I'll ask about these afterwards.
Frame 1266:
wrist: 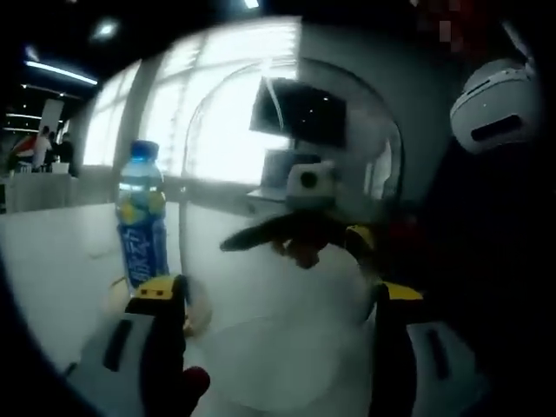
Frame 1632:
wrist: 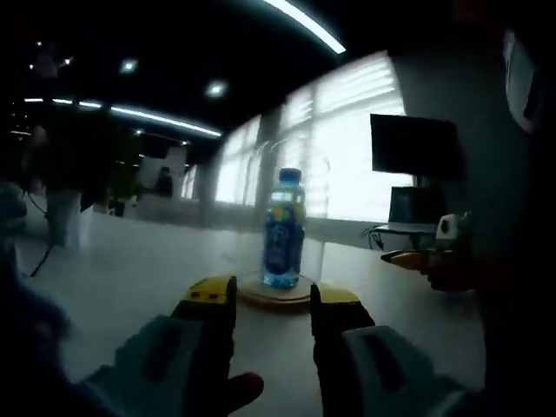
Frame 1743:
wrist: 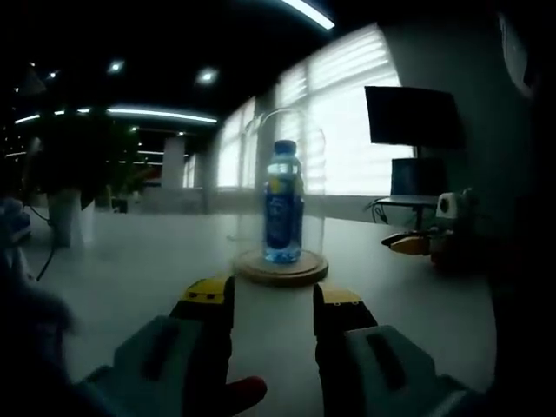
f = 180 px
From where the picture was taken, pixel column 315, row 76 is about 188.1 cm away.
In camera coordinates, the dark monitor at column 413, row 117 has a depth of 75.2 cm.
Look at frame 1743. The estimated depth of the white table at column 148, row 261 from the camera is 27.4 cm.
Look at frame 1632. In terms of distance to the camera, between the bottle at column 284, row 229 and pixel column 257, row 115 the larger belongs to pixel column 257, row 115.
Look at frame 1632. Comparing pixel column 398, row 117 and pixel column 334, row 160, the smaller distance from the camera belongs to pixel column 398, row 117.
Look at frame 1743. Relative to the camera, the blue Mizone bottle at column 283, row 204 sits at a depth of 29.6 cm.
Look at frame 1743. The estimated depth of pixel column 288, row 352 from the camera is 11.8 cm.
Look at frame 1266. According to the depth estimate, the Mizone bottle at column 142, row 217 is 15.7 cm from the camera.
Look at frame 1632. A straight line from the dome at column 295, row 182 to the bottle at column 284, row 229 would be 8.4 cm long.
